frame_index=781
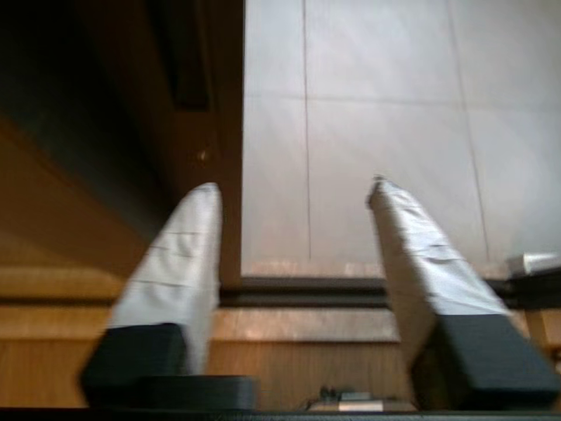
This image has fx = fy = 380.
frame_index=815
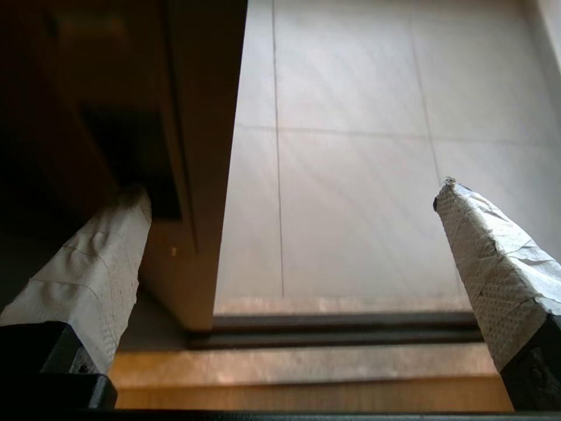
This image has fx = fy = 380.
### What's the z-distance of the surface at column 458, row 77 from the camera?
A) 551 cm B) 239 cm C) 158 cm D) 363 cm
C)

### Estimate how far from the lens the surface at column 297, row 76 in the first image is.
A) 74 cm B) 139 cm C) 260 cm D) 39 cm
B)

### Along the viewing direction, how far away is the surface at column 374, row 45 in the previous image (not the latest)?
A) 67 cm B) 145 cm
B)

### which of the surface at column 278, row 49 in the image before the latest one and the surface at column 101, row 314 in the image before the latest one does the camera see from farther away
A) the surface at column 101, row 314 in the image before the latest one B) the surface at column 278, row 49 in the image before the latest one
B)

